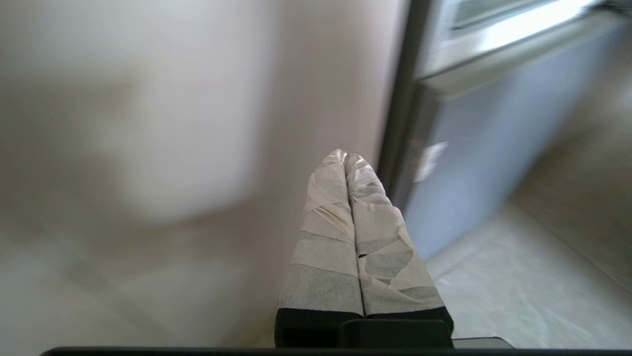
Say the depth of point (83, 266). I need it in metres.
about 0.441m
Say how far point (309, 123) is from point (83, 266). I need it in metres.
about 0.377m
Is point (88, 319) less than 0.22m away from where the picture was taken?
no
What depth does the camera see point (233, 175) at (metres)?
about 0.477m
So how far away from us is point (309, 123) in this picture (metres)?
about 0.486m
Check if point (436, 232) is closer to camera than point (193, 29).
no
